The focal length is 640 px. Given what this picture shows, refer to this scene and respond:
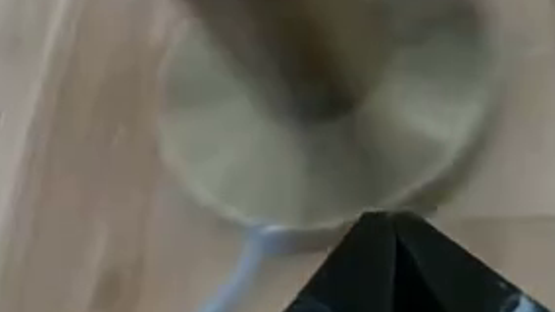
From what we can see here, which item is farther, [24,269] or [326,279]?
[24,269]

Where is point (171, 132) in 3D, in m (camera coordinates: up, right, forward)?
(0.007, -0.032, 0.199)

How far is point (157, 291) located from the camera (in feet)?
0.58

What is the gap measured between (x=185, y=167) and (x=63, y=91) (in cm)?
6.0

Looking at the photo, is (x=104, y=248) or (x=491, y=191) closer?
(x=491, y=191)

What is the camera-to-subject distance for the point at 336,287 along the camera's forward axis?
3.02 inches

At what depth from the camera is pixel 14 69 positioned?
0.768 feet

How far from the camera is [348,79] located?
16.9 cm

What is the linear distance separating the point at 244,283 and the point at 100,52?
0.334 ft

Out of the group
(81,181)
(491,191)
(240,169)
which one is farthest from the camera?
(81,181)

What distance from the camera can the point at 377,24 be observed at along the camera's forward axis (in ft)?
0.58

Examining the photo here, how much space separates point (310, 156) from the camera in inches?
6.83

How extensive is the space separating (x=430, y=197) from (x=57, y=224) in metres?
0.11

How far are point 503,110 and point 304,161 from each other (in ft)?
0.18

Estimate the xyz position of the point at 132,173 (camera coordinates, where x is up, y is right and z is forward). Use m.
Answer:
(-0.005, -0.043, 0.198)

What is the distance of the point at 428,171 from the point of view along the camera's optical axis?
16.2 centimetres

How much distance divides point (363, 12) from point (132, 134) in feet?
0.27

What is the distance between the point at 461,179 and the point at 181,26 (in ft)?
0.36

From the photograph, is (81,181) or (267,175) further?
(81,181)

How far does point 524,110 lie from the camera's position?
6.49 inches

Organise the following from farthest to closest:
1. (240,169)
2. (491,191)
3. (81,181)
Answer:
(81,181)
(240,169)
(491,191)

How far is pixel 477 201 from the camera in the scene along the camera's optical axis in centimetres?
15.9

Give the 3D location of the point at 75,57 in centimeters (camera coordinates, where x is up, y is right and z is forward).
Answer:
(3.4, -7.0, 22.7)
